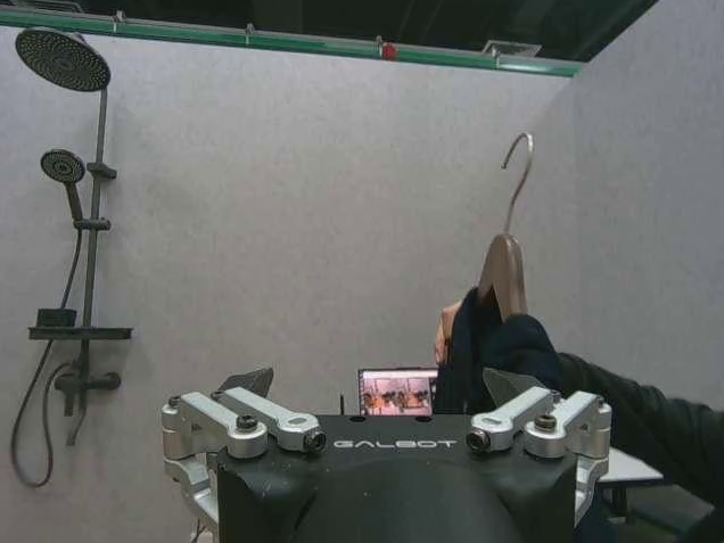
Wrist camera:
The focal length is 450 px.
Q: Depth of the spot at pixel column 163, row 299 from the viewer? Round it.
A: 1.54 m from the camera.
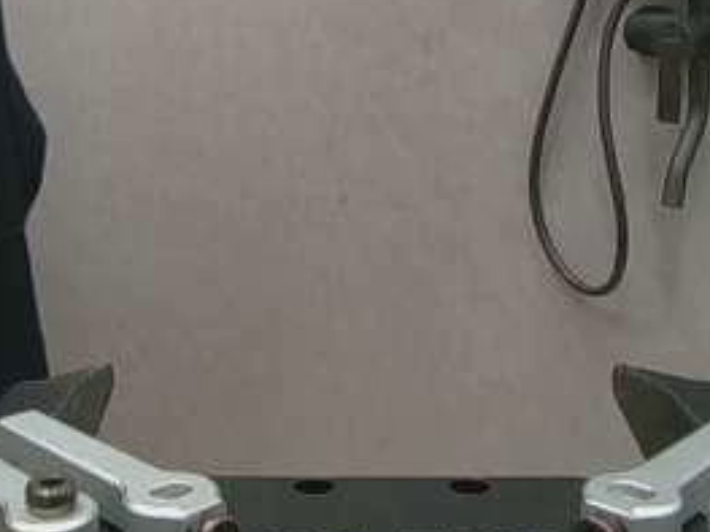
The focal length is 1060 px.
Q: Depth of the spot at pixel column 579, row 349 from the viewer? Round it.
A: 1.39 m from the camera.
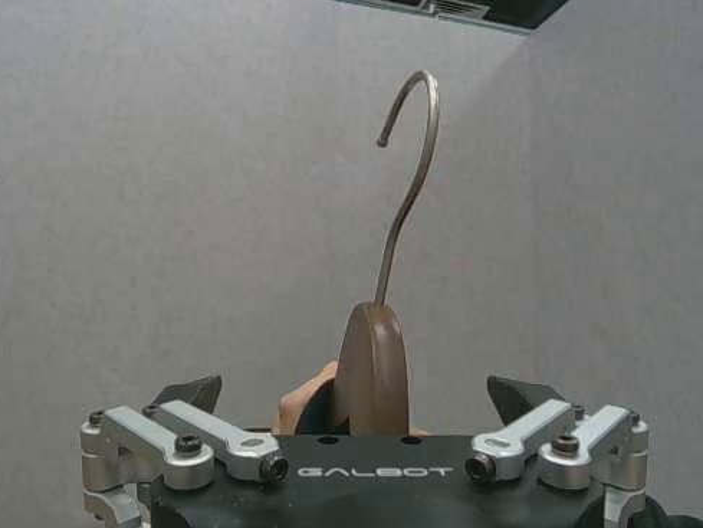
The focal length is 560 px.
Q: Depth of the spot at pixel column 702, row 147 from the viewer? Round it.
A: 1.18 m from the camera.
